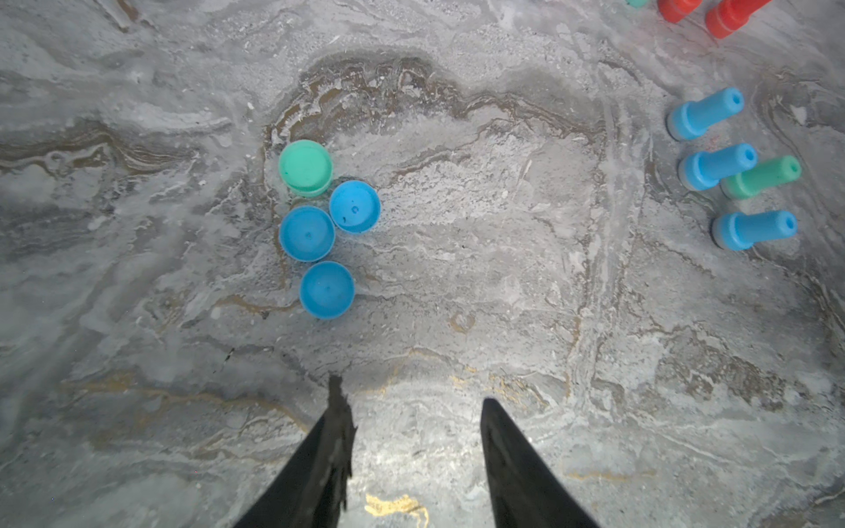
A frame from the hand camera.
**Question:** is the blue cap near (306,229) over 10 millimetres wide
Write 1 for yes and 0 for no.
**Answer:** 1

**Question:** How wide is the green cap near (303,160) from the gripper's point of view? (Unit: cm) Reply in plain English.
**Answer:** The green cap near (303,160) is roughly 2.6 centimetres across.

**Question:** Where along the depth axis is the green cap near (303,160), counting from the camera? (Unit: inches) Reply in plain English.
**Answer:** The camera sees the green cap near (303,160) at a depth of 6.0 inches.

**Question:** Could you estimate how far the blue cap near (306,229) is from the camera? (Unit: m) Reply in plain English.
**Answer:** Seen from the camera, the blue cap near (306,229) lies at a depth of 0.149 metres.

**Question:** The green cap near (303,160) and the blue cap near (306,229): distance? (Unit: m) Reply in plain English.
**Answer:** The green cap near (303,160) and the blue cap near (306,229) sit about 0.034 metres from each other.

